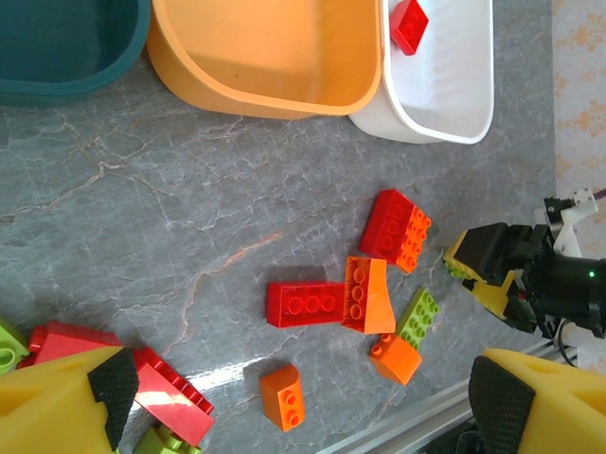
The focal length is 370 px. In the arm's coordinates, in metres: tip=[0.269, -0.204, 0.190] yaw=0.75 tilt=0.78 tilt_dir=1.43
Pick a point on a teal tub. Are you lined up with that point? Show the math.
Teal tub: pixel (66, 47)
Spot straight below the gripper: (135, 287)
Error right in the image ≈ -0.038 m
Error up in the image ≈ 0.143 m
Image right, in the arm's axes = (cos(yaw), sin(yaw)) = (cos(0.75), sin(0.75)) = (0.732, 0.682)
Image up, in the arm's axes = (-sin(yaw), cos(yaw)) = (-0.682, 0.732)
Move = error right * image right + error up * image up = -0.038 * (0.732, 0.682) + 0.143 * (-0.682, 0.732) = (-0.125, 0.079) m
Goal = tip + move = (0.269, -0.204) + (-0.125, 0.079) = (0.144, -0.125) m
Length of the move = sqrt((-0.125)^2 + 0.079^2) = 0.148 m
Lined up (within 0.02 m)? 0.148 >= 0.02, so no
